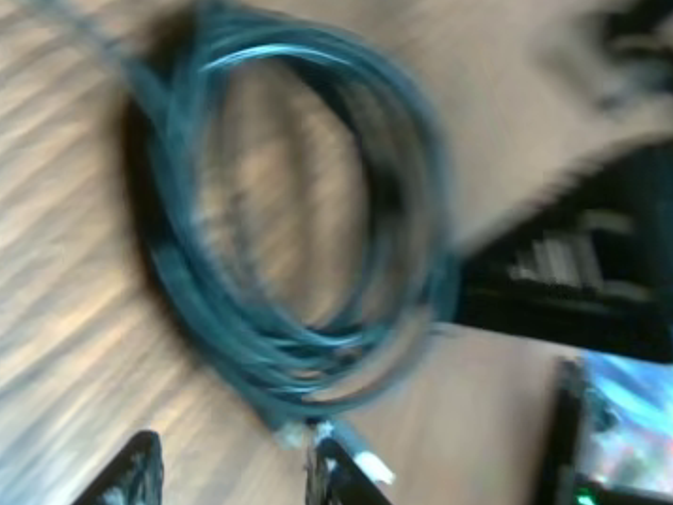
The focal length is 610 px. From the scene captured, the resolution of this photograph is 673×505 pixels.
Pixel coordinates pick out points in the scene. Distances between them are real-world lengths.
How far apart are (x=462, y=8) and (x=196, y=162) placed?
0.273 m

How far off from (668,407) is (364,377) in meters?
1.038

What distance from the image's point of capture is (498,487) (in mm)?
422

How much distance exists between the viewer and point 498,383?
430mm

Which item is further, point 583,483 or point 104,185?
point 583,483

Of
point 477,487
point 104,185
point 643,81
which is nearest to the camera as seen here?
point 104,185

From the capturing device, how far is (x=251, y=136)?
0.648 feet

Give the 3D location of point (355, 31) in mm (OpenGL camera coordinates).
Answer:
(7, 94, -264)

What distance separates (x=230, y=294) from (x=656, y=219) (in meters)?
0.123

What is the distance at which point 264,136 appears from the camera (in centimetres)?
20.4

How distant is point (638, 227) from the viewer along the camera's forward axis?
190mm

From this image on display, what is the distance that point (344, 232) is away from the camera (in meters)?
0.250

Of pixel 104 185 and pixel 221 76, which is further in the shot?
pixel 221 76

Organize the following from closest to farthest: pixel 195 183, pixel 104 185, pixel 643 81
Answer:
pixel 104 185 → pixel 195 183 → pixel 643 81

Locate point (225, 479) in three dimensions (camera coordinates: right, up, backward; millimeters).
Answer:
(-34, -69, -182)

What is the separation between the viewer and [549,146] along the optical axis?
584mm

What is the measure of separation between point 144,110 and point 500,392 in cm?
34.6

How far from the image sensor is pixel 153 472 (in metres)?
0.086

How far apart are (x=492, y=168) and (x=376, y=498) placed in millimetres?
382

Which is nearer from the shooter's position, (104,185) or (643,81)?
(104,185)

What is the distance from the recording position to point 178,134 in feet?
0.525

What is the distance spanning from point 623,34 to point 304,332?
16.1 centimetres

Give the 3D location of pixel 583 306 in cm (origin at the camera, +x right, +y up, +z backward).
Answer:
(7.4, -1.6, -20.1)
